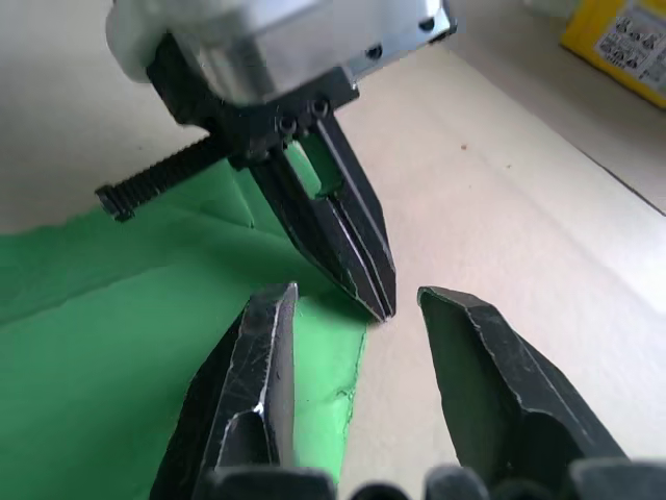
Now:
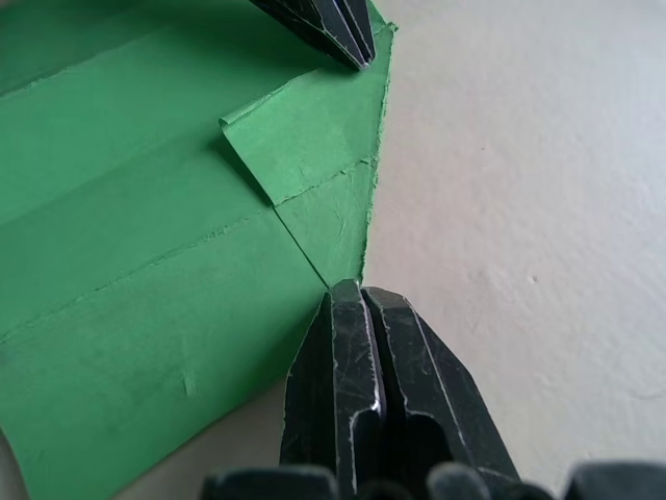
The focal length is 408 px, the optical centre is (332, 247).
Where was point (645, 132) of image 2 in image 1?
[586, 379]
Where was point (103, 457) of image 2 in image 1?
out of view
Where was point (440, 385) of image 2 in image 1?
on the gripper
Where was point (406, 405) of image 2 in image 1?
on the gripper
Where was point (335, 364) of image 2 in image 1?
on the gripper
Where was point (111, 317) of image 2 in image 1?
out of view
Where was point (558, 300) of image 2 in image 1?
out of view
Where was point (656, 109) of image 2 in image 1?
[595, 357]
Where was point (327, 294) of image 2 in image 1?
on the gripper
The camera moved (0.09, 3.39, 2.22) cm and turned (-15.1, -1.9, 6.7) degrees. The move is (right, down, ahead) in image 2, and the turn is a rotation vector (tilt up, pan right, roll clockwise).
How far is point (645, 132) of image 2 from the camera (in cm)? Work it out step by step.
In image 1: (586, 379)
Lens distortion: small
Corrected for the turn = (586, 379) rotated by (15.1, 1.9, -6.7) degrees = (602, 239)
Disparity in y = 239 - 132 = 107 px
Pixels from centre = 239 - 247 = -8 px
Depth = (focal length * move down - pixels from centre * move ahead) / disparity = (408 * 3.39 - (-8) * 2.22) / 107 = (1383.12 - (-17.76)) / 107 = 1400.88 / 107 = 13.1 cm
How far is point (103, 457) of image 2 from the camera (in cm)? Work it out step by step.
In image 1: out of view, so can't triangulate
Estimated depth: about 9.1 cm
